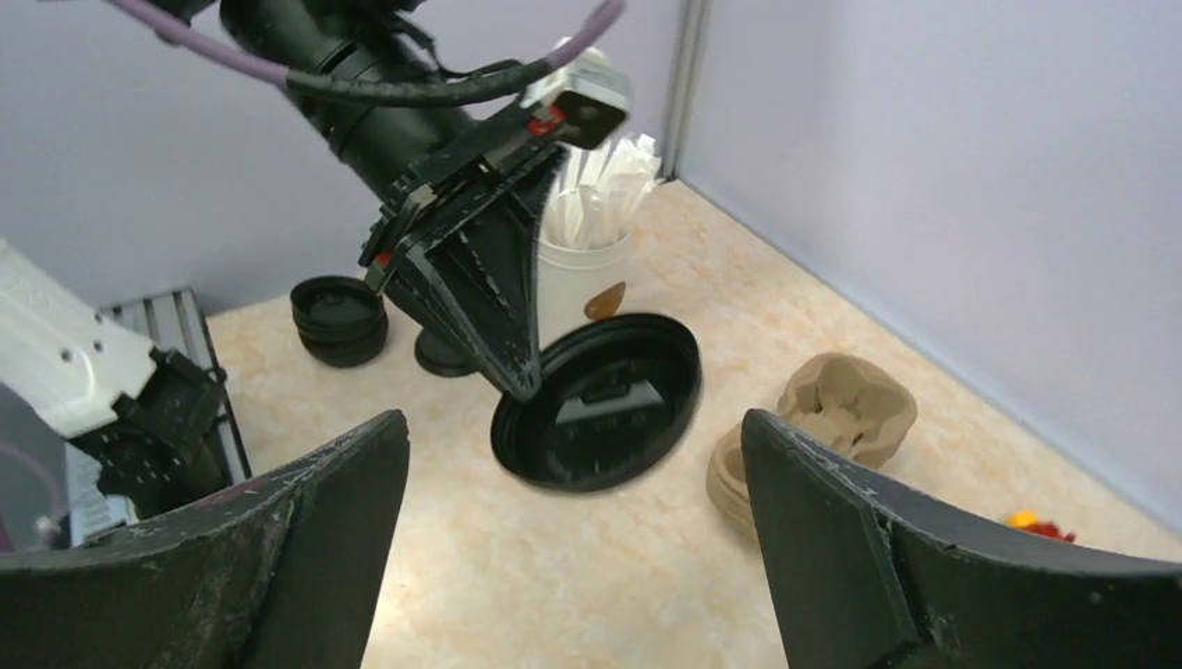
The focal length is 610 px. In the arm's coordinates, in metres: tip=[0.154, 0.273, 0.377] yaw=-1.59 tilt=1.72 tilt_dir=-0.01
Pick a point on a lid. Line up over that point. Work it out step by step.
Lid: at (580, 438)
Where the gripper would land: below the picture
Gap right in the picture ≈ 0.005 m
Gap up in the picture ≈ 0.056 m
Picture right, in the arm's axes = (cos(yaw), sin(yaw)) = (cos(-1.59), sin(-1.59)) = (-0.019, -1.000)
Picture up, in the arm's axes = (-sin(yaw), cos(yaw)) = (1.000, -0.019)
Move = gap right * picture right + gap up * picture up = 0.005 * (-0.019, -1.000) + 0.056 * (1.000, -0.019) = (0.056, -0.006) m
Goal = tip + move = (0.154, 0.273) + (0.056, -0.006) = (0.210, 0.267) m
Distance to move = sqrt(0.056^2 + (-0.006)^2) = 0.056 m
Lined up before moving (within 0.02 m)? 0.056 >= 0.02, so no
